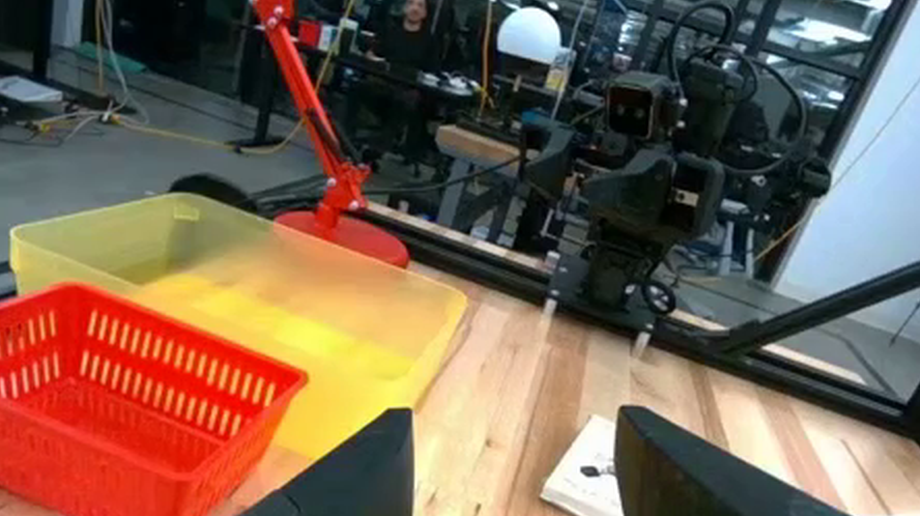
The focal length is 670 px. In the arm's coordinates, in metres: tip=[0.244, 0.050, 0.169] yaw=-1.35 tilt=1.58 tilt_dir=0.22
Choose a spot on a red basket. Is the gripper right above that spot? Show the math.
Red basket: pixel (83, 409)
Where the gripper would land: below the picture
Gap right in the picture ≈ -0.176 m
Gap up in the picture ≈ 0.230 m
Picture right, in the arm's axes = (cos(yaw), sin(yaw)) = (cos(-1.35), sin(-1.35)) = (0.219, -0.976)
Picture up, in the arm's axes = (-sin(yaw), cos(yaw)) = (0.976, 0.219)
Move = gap right * picture right + gap up * picture up = -0.176 * (0.219, -0.976) + 0.230 * (0.976, 0.219) = (0.186, 0.222) m
New position = tip + move = (0.244, 0.050) + (0.186, 0.222) = (0.430, 0.272) m
Distance to move = sqrt(0.186^2 + 0.222^2) = 0.290 m
Lined up (within 0.02 m)? 0.290 >= 0.02, so no
